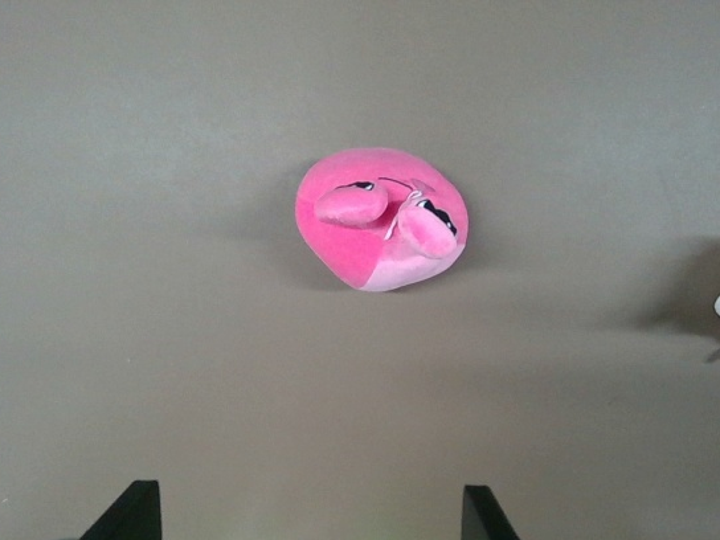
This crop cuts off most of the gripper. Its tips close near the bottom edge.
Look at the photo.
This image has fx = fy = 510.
Operator: How much left-right adjustment before the fingers are lined up with the pink toy at x=380, y=215, in cm?
Robot: Right 4.0 cm.
Operator: After going 60 cm forward, am I still short of the pink toy at x=380, y=215? Reply YES or NO.
Robot: NO.
